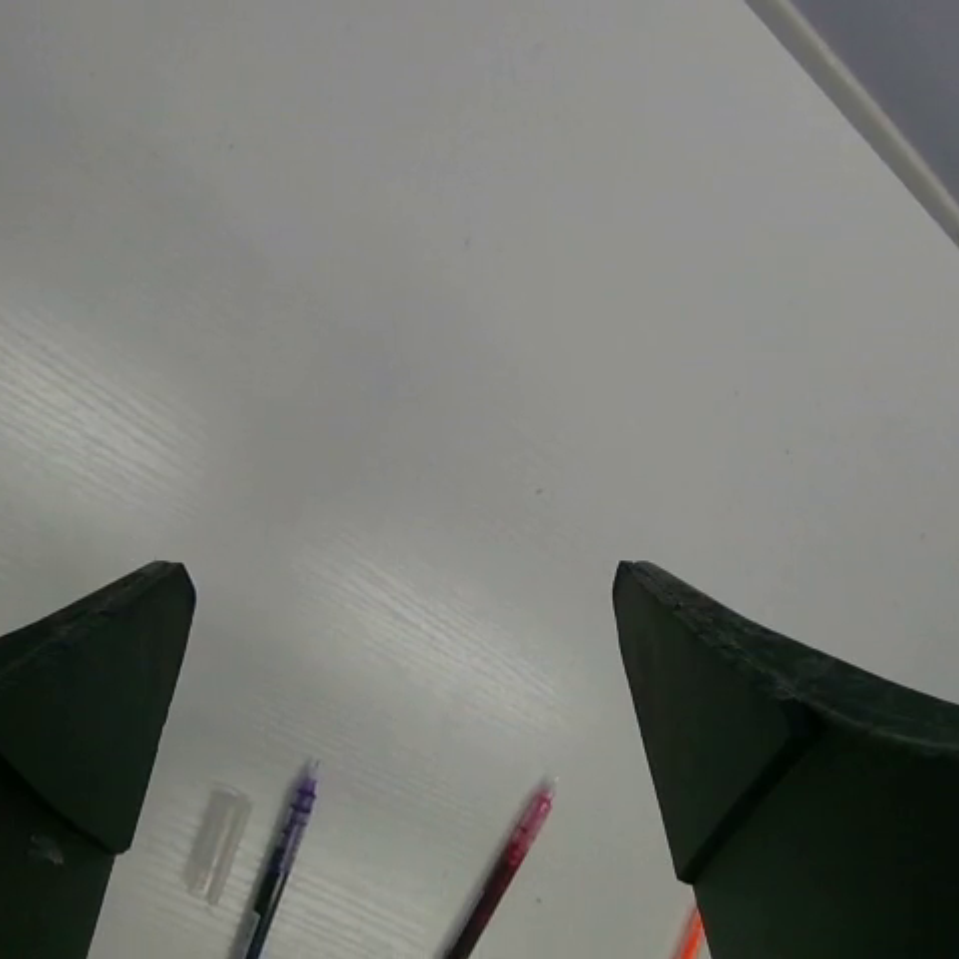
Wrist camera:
### How should the gripper move laterally to back off from the dark blue pen seen at x=279, y=861: to the right or to the left?
right

### Which one, the maroon pen seen at x=537, y=809 or the pen cap seen at x=227, y=815, is closer to the gripper's fingertips?
pen cap

